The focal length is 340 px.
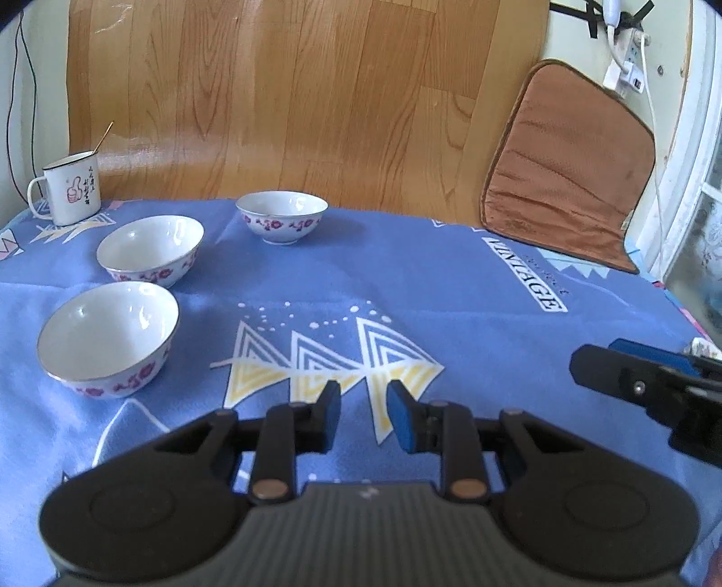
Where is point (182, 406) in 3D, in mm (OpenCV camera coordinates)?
(-102, 52, 158)

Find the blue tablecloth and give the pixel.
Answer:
[406,280]

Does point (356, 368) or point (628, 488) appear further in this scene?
point (356, 368)

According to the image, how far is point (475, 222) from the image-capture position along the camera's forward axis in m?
0.51

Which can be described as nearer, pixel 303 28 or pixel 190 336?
pixel 190 336

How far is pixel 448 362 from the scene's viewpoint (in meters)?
0.22

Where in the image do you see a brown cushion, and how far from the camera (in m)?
(573, 176), 0.481 m

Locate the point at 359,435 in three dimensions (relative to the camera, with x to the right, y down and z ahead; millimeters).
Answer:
(-5, 66, 168)

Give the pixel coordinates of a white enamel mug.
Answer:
[70,188]

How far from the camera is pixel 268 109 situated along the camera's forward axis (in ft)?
1.34

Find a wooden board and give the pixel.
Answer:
(293, 100)

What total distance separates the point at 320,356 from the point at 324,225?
8.25 inches

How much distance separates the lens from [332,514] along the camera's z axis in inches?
2.01

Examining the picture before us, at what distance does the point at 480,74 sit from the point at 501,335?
0.40 m

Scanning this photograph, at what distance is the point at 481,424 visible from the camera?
94mm

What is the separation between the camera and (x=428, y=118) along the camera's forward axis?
438 millimetres

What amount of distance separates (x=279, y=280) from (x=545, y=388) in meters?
0.23

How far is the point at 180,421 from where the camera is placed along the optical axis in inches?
5.92

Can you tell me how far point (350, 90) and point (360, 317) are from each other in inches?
13.98

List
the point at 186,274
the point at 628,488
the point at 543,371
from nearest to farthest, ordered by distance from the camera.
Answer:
the point at 628,488, the point at 543,371, the point at 186,274

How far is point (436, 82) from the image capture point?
40.2 centimetres
